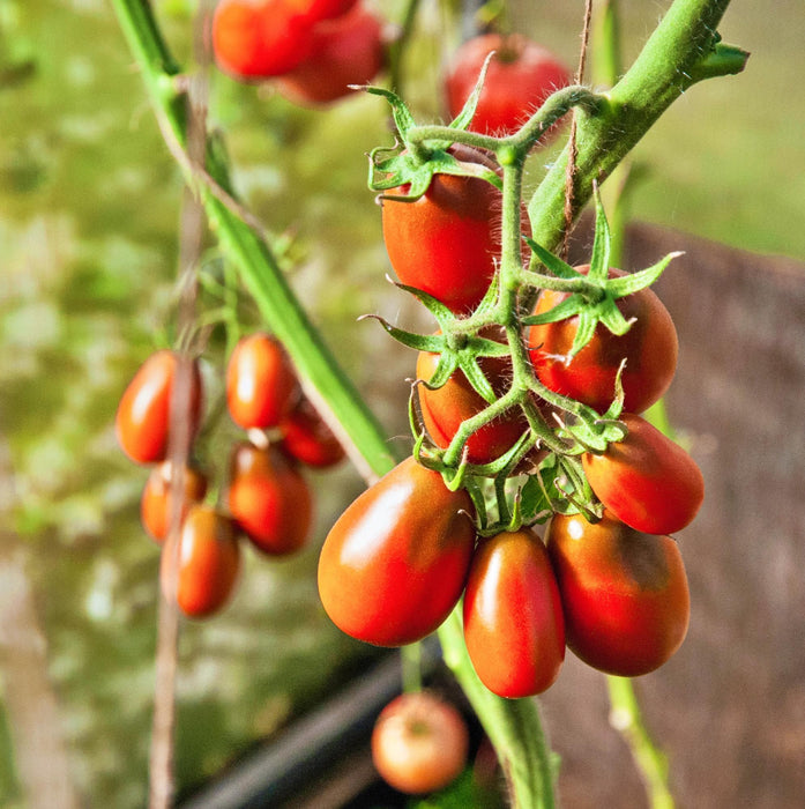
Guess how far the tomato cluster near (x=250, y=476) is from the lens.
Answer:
55.8 cm
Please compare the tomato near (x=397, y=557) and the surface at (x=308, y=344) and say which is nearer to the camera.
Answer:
the tomato near (x=397, y=557)
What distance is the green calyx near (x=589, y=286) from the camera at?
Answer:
27.6 cm
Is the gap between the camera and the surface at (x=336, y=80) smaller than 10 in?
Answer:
no
